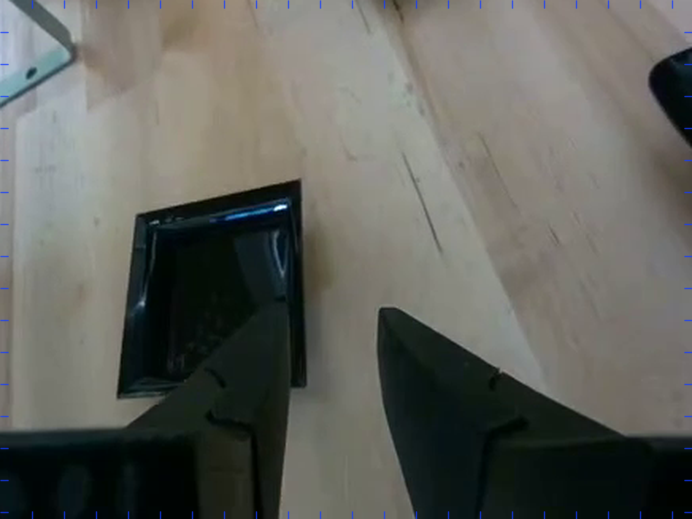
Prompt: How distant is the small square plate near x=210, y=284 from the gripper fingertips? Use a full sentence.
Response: The small square plate near x=210, y=284 is located 6.9 centimetres from the end effector's fingertips.

